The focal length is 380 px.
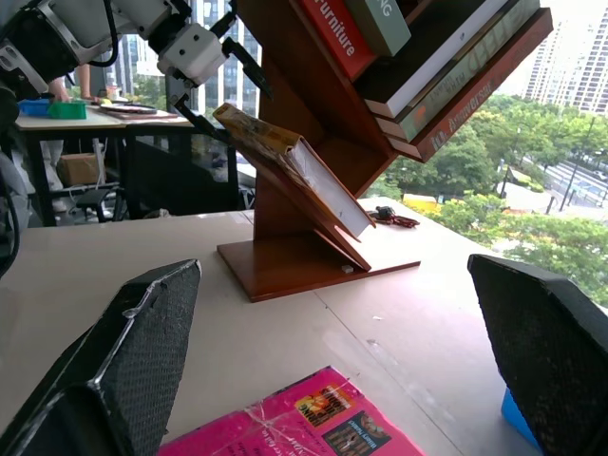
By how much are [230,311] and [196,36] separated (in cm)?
30.0

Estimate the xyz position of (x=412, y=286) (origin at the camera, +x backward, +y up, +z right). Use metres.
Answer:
(-0.532, -0.083, 0.161)

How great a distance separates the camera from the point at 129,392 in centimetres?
6.3

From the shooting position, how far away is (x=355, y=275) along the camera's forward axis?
53.5cm

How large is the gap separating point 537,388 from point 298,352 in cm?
33.4

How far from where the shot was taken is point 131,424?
63 millimetres

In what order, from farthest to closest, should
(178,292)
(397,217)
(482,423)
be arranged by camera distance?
(397,217), (482,423), (178,292)

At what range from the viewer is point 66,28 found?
1.150 ft

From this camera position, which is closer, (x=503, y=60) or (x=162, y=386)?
(x=162, y=386)

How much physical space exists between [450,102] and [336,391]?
30.7cm

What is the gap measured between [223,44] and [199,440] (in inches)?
14.12

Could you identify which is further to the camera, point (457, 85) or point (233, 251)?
point (233, 251)

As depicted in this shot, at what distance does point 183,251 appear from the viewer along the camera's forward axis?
1.884ft

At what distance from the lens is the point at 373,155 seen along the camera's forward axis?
0.49m

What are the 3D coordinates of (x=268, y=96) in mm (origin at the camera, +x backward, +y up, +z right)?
(-444, 156, -36)

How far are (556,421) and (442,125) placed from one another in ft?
1.18

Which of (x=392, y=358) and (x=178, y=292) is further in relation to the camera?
(x=392, y=358)

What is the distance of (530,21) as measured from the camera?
39.1cm

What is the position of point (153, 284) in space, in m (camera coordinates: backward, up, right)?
(-0.075, -0.011, -0.029)

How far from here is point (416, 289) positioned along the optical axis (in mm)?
524

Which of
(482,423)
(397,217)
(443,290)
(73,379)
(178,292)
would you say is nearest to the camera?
(73,379)

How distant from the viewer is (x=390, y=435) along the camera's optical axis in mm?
276

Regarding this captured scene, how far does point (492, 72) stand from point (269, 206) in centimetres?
34.9
